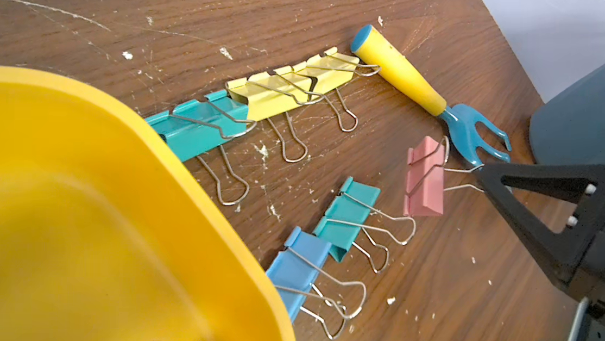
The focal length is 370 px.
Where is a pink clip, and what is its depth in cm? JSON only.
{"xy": [426, 157], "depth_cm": 27.9}
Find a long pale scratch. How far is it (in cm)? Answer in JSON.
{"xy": [93, 22], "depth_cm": 20.2}
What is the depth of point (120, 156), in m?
0.146
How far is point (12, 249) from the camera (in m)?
0.152
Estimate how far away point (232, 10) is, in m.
0.257
